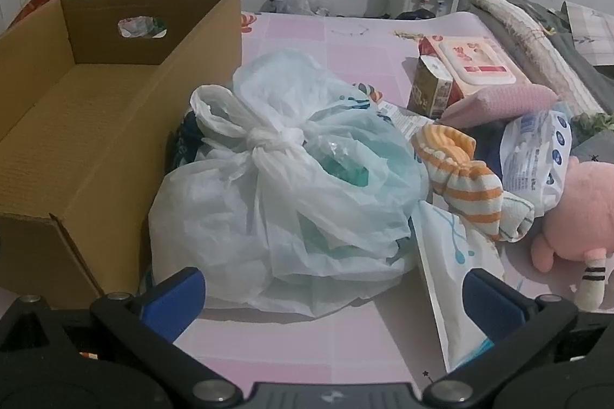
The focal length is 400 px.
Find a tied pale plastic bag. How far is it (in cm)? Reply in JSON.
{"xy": [292, 207], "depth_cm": 24.7}
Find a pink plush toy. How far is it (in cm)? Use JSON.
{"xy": [598, 217], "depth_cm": 28.4}
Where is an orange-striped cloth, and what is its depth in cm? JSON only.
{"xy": [472, 190], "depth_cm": 29.2}
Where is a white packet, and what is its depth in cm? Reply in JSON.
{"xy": [535, 144], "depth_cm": 32.6}
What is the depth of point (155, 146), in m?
0.279
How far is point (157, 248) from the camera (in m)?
0.254
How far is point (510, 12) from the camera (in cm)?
68.3
